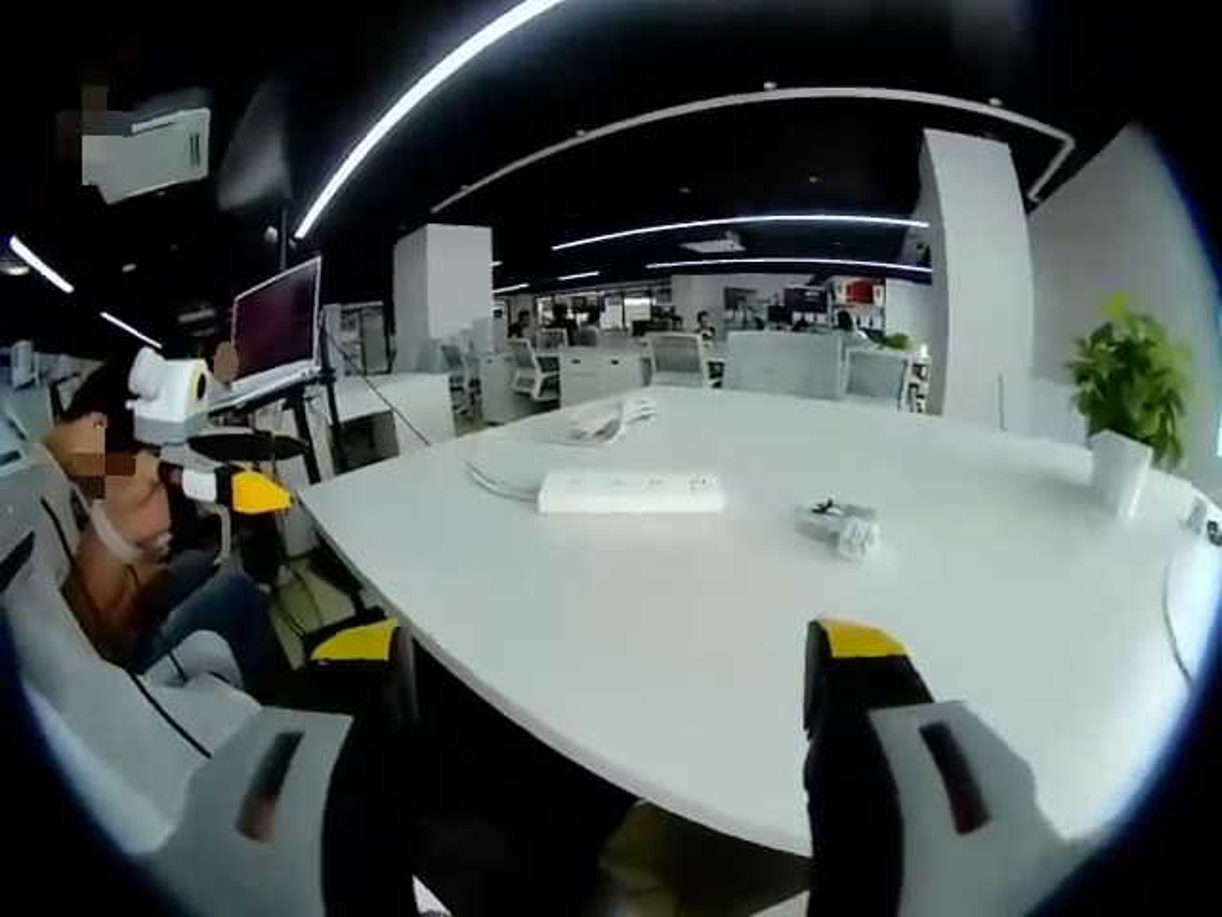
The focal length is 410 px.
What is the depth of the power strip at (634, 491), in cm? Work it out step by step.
True size ~ 20.3 cm
Endpoints: (539, 491), (722, 491)
Size in pixels = 722 - 539 = 183 px
Depth = focal length * true size / size in pixels = 410 * 20.3 / 183 = 45.5 cm
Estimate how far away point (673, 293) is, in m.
4.981
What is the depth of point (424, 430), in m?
2.186
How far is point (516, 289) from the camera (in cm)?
547.2
